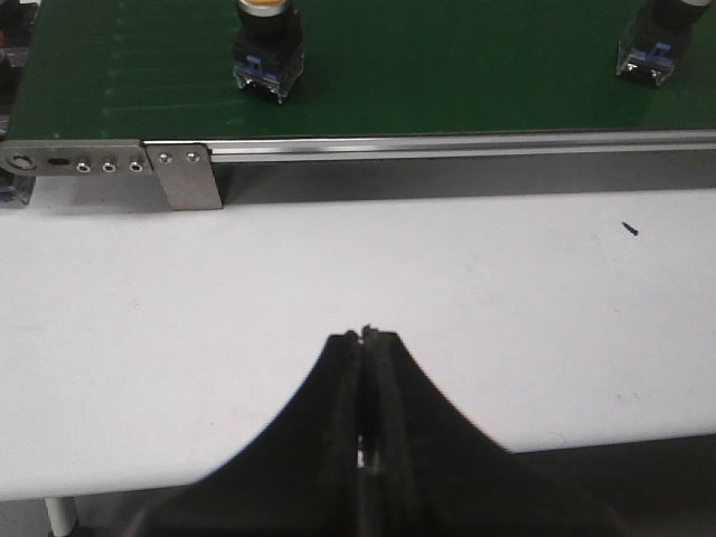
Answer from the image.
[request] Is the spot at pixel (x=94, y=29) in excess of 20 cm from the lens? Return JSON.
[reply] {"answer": true}
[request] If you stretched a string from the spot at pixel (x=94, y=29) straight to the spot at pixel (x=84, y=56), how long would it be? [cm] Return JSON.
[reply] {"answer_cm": 2.3}
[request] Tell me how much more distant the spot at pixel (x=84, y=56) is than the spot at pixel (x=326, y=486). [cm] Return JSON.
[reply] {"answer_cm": 27.3}
